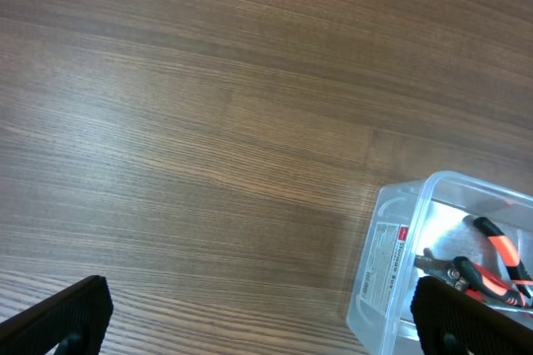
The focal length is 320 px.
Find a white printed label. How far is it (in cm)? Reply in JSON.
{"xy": [389, 235], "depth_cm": 29.9}
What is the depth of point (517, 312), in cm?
37.6
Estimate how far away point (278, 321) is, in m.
0.34
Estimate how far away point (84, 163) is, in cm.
31.3
